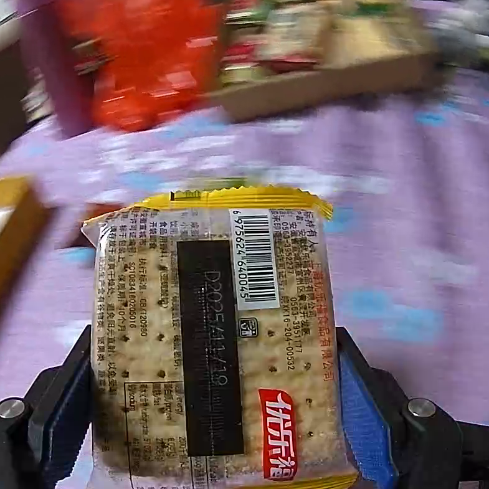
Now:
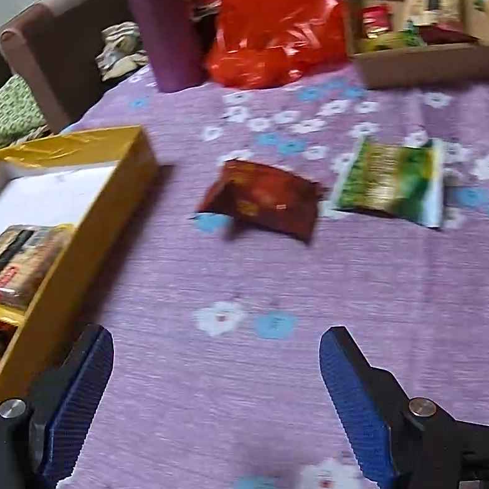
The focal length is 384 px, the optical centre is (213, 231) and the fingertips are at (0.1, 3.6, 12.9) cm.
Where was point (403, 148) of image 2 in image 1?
[238, 178]
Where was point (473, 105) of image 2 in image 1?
[323, 127]
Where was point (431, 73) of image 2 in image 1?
[282, 102]
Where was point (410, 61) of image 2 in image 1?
[258, 95]
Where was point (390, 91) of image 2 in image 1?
[250, 122]
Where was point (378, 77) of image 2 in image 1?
[235, 111]
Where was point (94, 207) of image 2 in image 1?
out of view
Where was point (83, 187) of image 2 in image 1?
out of view
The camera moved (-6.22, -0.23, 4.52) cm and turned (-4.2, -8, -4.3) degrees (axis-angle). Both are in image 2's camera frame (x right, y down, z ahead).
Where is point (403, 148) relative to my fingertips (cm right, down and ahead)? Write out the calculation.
In image 1: (238, 178)
Lens distortion: too large to triangulate
Depth ~ 19.8 cm
Right of the camera ~ 10.9 cm
Down from the camera ~ -4.8 cm
Offset = (right, down, depth) - fingertips = (10.9, -4.8, 19.8) - (0.1, 3.6, 12.9) = (10.8, -8.4, 6.9) cm
Between the fingers? no
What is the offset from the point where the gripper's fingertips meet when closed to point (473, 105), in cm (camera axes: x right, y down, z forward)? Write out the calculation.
In image 1: (323, 127)
Lens distortion: too large to triangulate
Depth ~ 23.1 cm
Right of the camera ~ 19.8 cm
Down from the camera ~ -9.6 cm
Offset = (right, down, depth) - fingertips = (19.8, -9.6, 23.1) - (0.1, 3.6, 12.9) = (19.7, -13.2, 10.2) cm
Between the fingers? no
